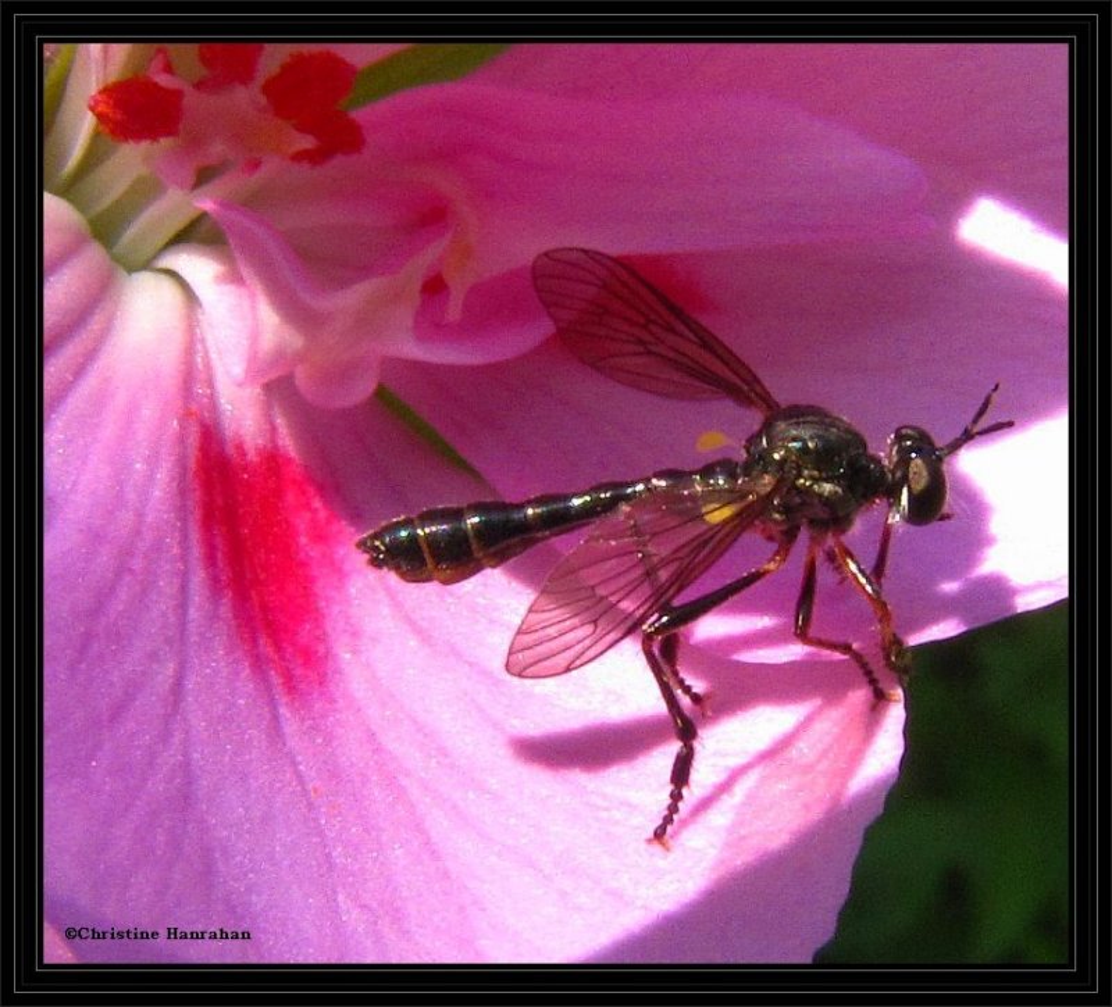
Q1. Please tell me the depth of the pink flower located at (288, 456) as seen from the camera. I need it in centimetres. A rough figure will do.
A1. The depth is 5 cm.

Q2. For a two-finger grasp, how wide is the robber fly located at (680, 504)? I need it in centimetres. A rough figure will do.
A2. I'd estimate 1 cm.

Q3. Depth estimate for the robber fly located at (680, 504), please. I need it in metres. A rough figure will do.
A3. 0.05 m, roughly.

